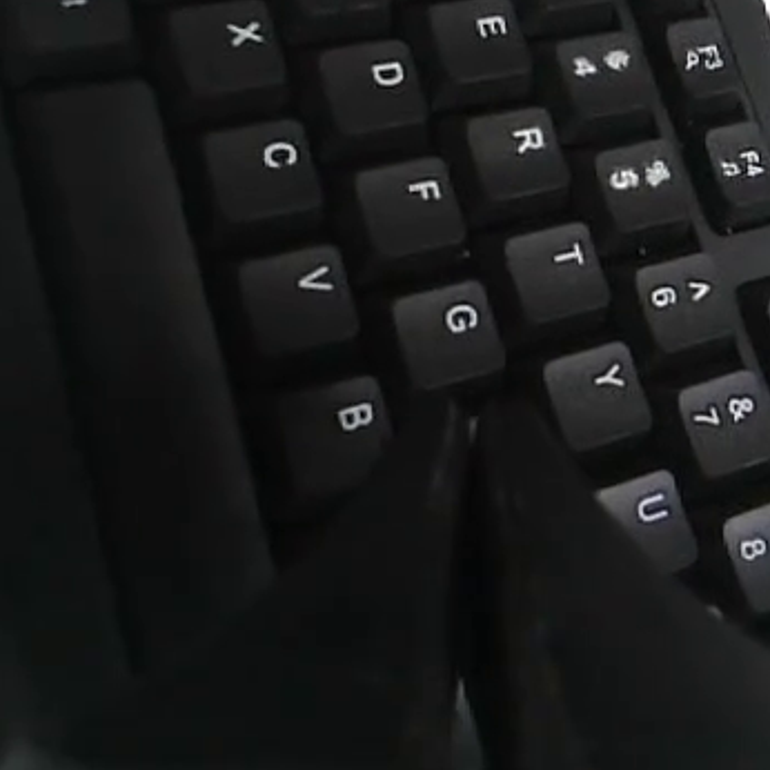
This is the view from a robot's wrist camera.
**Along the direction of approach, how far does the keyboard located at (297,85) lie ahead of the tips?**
5.7 centimetres

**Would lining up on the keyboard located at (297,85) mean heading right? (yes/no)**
no

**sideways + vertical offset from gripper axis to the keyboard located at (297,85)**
2.4 centimetres left and 3.7 centimetres up

